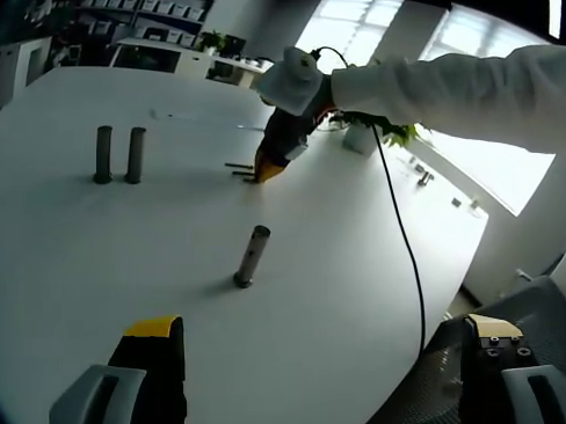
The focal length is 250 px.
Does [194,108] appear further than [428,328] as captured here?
Yes

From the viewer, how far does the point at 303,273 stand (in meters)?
0.26

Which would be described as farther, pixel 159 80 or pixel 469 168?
pixel 469 168

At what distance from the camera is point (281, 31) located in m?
3.92

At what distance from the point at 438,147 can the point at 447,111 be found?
2377 mm

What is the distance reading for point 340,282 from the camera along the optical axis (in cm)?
27.0

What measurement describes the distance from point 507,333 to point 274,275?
0.684 ft

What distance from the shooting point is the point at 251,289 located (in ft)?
0.71

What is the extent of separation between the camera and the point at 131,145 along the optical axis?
0.24 m

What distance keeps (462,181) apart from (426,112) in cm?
223.2

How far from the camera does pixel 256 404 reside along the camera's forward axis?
131 millimetres

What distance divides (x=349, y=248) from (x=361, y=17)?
385.2 cm

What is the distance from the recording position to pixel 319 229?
34.2 cm

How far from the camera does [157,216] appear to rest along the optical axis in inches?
9.49

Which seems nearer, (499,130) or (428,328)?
(499,130)

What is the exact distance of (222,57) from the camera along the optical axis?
113.42 inches

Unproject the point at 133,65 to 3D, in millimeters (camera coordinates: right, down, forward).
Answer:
(-2848, -2625, 3289)

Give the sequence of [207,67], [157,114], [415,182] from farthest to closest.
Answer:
[207,67] > [415,182] > [157,114]

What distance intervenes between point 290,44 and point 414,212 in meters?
4.38

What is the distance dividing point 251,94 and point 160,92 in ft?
1.64

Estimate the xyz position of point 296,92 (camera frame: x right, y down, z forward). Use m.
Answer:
(0.011, -0.133, 0.249)

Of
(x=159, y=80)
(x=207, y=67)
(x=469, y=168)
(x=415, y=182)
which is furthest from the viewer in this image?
(x=207, y=67)

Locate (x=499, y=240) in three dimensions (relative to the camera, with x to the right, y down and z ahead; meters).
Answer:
(1.941, 0.263, 1.575)
